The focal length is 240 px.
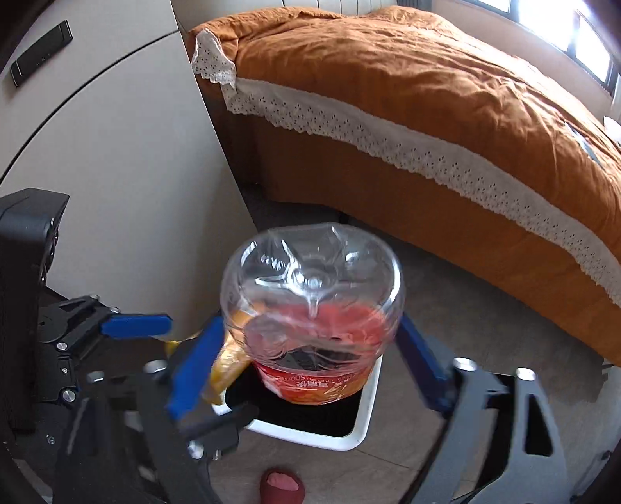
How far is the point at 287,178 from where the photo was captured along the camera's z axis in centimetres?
56.4

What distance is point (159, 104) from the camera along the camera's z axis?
211 mm

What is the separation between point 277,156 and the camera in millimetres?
506

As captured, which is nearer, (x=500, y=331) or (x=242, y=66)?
(x=242, y=66)

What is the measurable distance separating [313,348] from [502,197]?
0.391m

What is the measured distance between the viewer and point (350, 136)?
374mm

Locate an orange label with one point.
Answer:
(317,387)

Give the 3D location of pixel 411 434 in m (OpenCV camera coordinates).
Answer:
(0.251, 0.449, 0.425)

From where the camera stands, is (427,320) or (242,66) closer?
(242,66)

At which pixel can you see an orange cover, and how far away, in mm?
(428,96), 259 mm

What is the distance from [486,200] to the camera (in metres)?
0.313

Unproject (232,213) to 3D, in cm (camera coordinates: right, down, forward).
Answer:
(-15.1, -7.5, 44.9)

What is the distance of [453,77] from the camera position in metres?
0.248

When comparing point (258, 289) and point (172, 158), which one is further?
point (172, 158)

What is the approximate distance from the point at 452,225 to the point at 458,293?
0.288 meters

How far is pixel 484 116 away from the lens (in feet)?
0.757

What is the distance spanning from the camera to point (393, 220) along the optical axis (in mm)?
513

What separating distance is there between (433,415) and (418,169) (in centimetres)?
57.0

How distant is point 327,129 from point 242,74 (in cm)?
21.1
